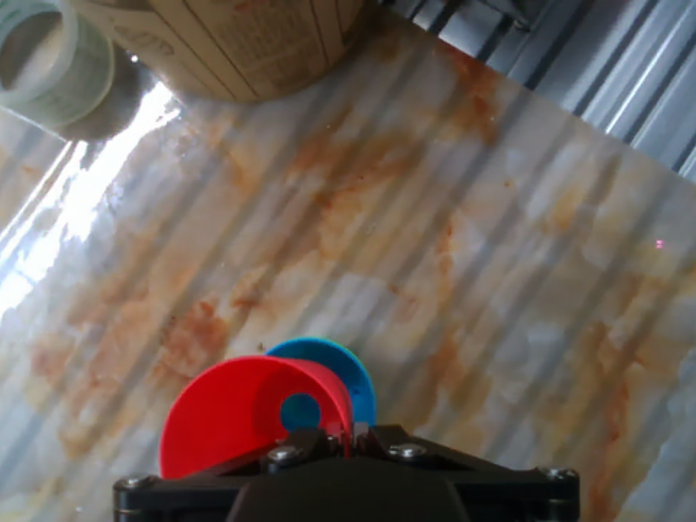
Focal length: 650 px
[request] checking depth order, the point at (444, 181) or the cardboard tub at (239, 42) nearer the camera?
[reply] cardboard tub at (239, 42)
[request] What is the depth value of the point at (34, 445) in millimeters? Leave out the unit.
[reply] 467
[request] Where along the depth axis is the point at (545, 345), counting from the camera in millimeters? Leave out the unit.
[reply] 454
